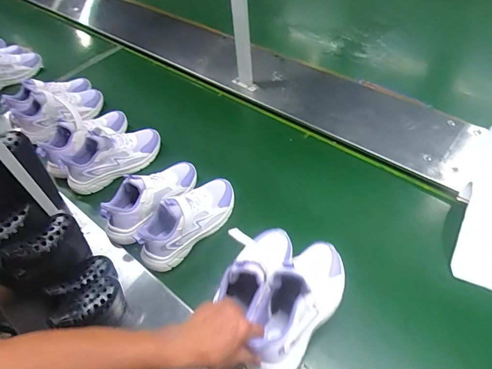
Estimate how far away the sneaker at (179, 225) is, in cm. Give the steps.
Opposite edges: (141, 259), (229, 181)
True span parallel to the image plane ≈ 25.7 cm
Apparent span = √((229 - 141)² + (259 - 181)²) = 118 px
Focal length ≈ 350 px
Distance from the camera = focal length · true span / apparent span = 350 · 25.7 / 118 = 76.2 cm
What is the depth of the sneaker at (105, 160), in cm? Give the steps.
Opposite edges: (67, 181), (159, 134)
True span parallel to the image plane ≈ 27.8 cm
Apparent span = √((159 - 67)² + (181 - 134)²) = 103 px
Distance from the camera = focal length · true span / apparent span = 350 · 27.8 / 103 = 94.5 cm
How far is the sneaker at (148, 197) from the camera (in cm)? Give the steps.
Opposite edges: (109, 238), (190, 162)
True span parallel to the image plane ≈ 25.7 cm
Apparent span = √((190 - 109)² + (238 - 162)²) = 111 px
Distance from the camera = focal length · true span / apparent span = 350 · 25.7 / 111 = 81.0 cm
